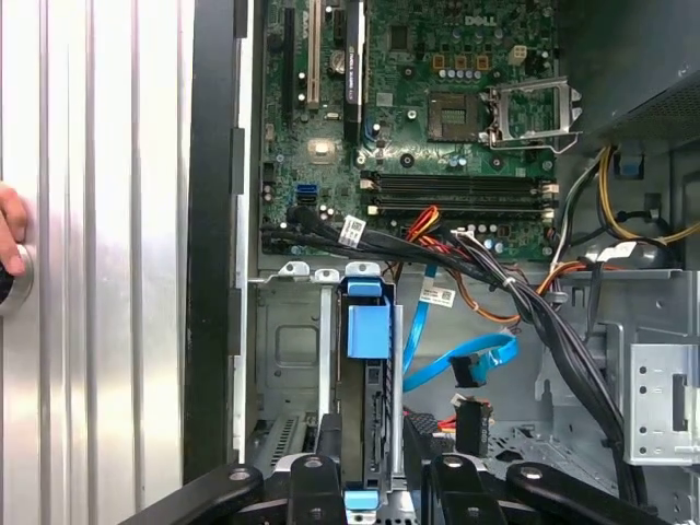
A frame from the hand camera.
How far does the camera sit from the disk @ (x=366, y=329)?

around 21.9 cm

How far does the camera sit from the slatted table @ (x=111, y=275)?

around 37.5 cm

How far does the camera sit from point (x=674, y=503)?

around 23.1 cm

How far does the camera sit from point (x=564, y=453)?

around 33.6 cm

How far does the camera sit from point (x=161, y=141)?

around 37.9 cm

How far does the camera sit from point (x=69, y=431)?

around 37.1 cm

